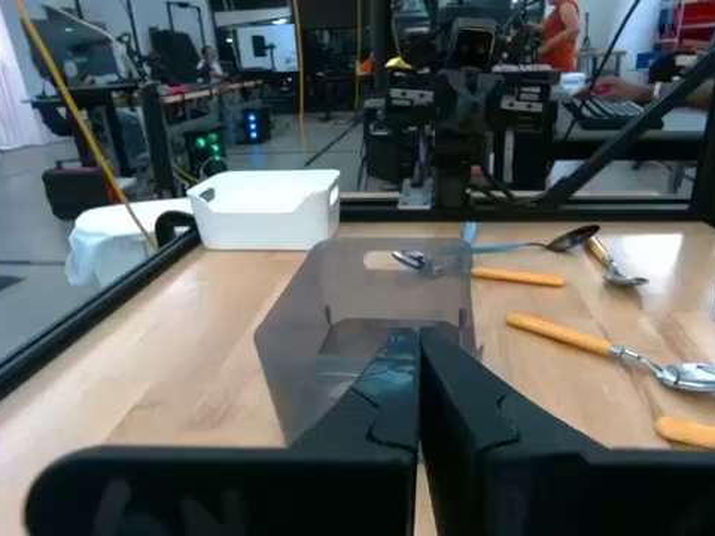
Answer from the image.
<question>Where along the depth axis is point (319, 101), counting from the camera in centimeters? Leave out the unit.</question>
<answer>426.8</answer>
<question>What's the depth to point (402, 240) in centimeters? Leave out the unit.</question>
<answer>44.3</answer>
<question>Say the depth of point (58, 277). Answer in centimeters. Leave out the unit.</question>
<answer>289.1</answer>
<question>How far is point (702, 73) from where the picture was taken in centimeters? Leave out the unit.</question>
<answer>62.1</answer>
<question>Camera distance of point (76, 51) in centimeters? Leave out the unit.</question>
<answer>364.3</answer>
<question>Can you measure point (319, 101) to point (453, 66) in centimeters? Leave out the unit.</question>
<answer>393.8</answer>
